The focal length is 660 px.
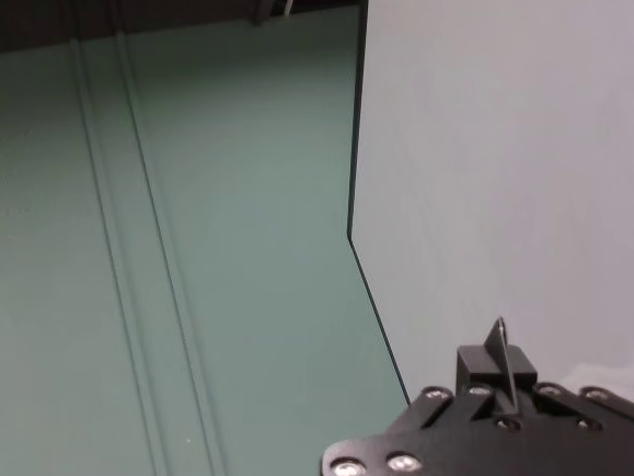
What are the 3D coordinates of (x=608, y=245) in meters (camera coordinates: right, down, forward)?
(0.128, 0.003, 0.292)

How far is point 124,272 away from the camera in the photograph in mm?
1551

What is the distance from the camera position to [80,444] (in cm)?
137.9

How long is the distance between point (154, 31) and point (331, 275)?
87.3 cm

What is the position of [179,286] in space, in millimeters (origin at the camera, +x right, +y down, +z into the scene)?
(-321, 114, 1547)

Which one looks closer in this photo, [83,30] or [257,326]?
[257,326]

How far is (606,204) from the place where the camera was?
0.285 meters

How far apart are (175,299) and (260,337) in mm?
214

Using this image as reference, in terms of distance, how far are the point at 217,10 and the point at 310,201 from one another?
0.663 m

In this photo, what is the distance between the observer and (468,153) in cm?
42.1

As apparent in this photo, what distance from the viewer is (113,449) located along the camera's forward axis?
138.1cm

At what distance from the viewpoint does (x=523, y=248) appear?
1.242 feet

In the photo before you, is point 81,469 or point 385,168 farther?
point 81,469

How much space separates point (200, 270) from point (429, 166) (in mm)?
1136

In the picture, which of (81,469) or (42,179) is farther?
(42,179)

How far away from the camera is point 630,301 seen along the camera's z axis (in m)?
0.287

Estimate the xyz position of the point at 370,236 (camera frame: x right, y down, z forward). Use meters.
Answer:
(0.064, -0.002, 0.791)

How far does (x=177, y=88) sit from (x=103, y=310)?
646 mm

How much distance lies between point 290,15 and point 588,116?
5.826ft

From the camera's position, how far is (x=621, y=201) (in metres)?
0.274

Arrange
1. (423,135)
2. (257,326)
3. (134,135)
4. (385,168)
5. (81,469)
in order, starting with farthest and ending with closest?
(134,135), (257,326), (81,469), (385,168), (423,135)

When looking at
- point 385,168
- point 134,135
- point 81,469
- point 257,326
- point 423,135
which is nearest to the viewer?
point 423,135

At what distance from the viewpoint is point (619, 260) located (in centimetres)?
28.6
